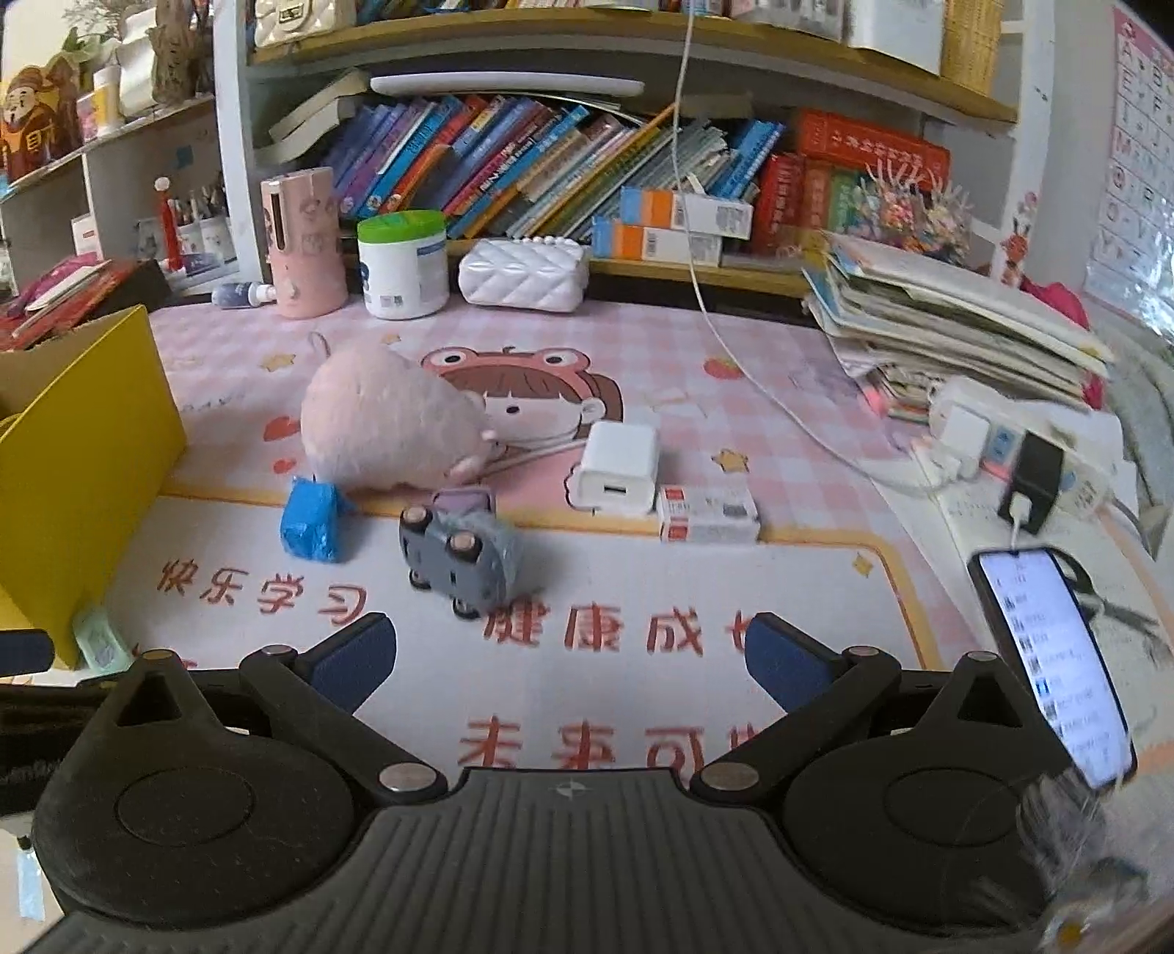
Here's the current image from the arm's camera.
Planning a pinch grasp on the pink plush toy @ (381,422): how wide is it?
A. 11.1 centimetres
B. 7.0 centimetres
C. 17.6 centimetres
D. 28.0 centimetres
B
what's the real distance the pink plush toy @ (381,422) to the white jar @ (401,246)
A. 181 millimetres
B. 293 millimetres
B
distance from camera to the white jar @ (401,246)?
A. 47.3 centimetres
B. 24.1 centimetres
A
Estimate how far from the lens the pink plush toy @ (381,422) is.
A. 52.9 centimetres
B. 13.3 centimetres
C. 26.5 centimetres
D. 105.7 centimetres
C
